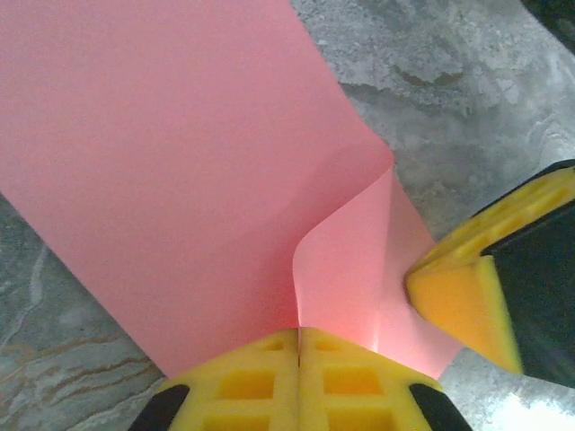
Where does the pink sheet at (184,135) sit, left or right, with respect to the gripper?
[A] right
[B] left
B
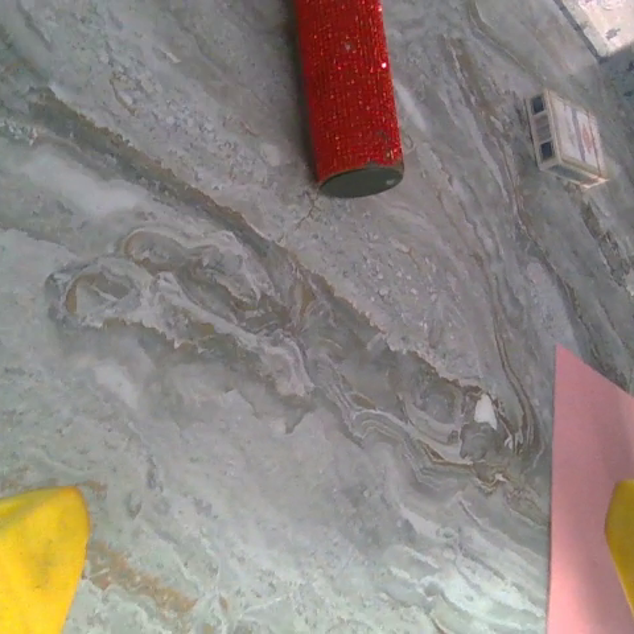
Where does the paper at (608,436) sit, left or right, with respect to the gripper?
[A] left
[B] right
B
